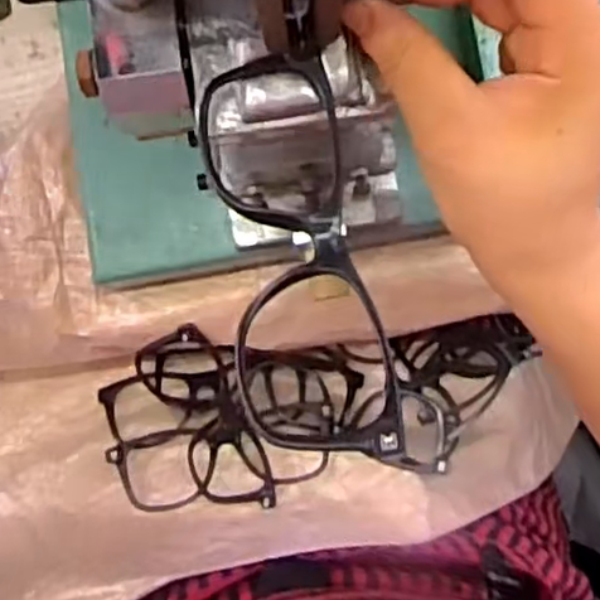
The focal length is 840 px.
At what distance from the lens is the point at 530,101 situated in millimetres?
258

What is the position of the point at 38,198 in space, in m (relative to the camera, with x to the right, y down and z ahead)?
(-0.145, -0.056, 0.463)

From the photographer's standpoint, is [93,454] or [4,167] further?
[93,454]

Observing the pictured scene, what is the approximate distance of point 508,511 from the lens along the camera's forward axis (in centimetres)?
56.6

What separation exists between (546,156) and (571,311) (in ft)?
0.22

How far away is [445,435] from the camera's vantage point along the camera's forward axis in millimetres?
545

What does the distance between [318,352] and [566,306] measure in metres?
0.29

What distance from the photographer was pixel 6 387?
577 mm

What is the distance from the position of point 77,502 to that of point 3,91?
0.26 m

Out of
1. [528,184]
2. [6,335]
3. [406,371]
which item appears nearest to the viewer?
[528,184]

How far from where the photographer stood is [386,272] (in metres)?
0.48

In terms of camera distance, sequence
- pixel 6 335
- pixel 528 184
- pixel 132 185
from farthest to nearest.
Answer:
1. pixel 6 335
2. pixel 132 185
3. pixel 528 184

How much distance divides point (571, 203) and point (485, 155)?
0.108 ft

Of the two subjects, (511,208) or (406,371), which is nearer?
(511,208)

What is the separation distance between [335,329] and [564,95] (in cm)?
25.9

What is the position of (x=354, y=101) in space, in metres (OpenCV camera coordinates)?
(0.019, -0.070, 0.293)

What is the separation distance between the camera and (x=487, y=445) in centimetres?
56.4

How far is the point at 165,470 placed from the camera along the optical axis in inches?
21.89

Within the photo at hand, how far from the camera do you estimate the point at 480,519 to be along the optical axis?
0.55 metres

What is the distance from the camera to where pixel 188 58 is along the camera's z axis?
0.968 ft

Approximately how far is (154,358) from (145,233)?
0.15 m

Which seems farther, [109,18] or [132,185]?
[132,185]

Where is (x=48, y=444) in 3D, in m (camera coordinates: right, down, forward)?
(-0.167, 0.094, 0.573)
